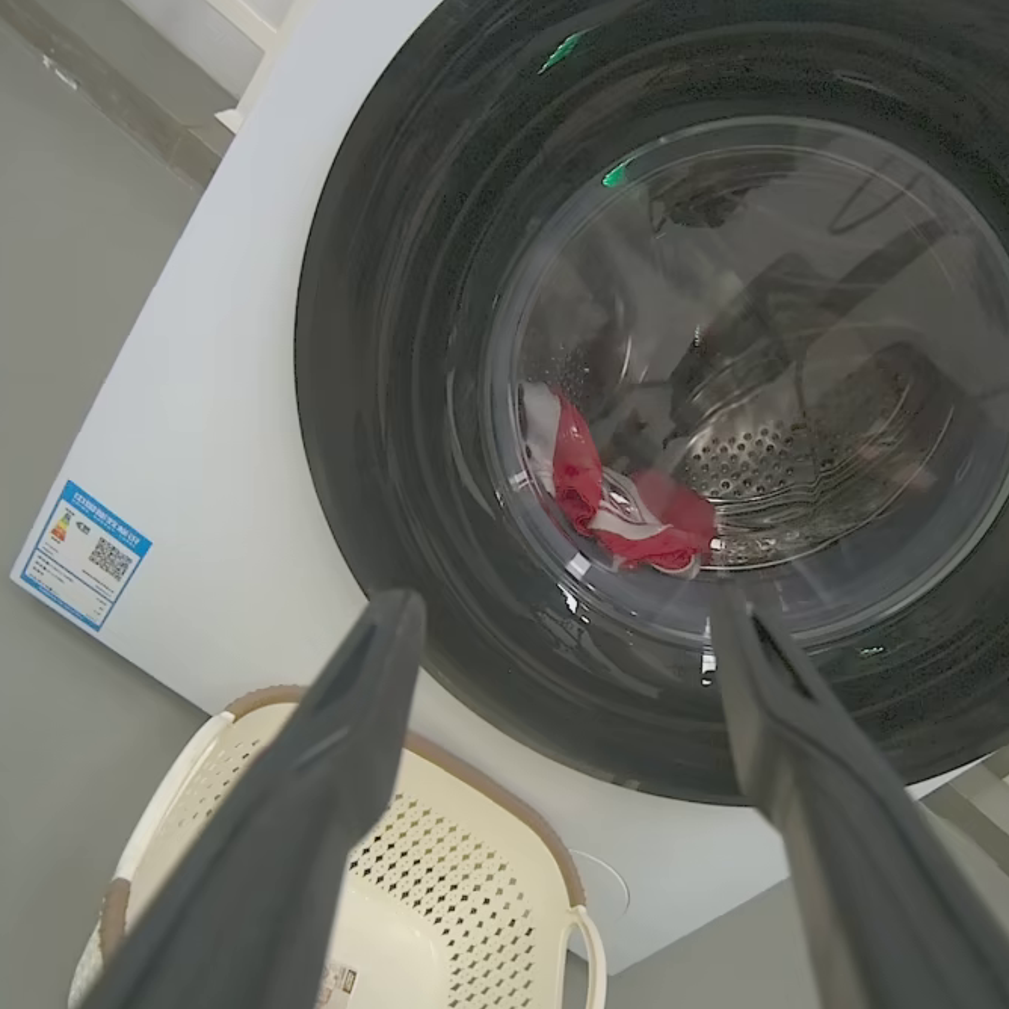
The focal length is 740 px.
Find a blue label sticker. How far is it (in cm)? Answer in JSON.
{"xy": [88, 550], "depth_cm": 45.0}
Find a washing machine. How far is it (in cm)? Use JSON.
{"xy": [848, 278], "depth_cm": 37.2}
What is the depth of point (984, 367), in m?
0.360
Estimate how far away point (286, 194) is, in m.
0.329
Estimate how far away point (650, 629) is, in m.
0.433
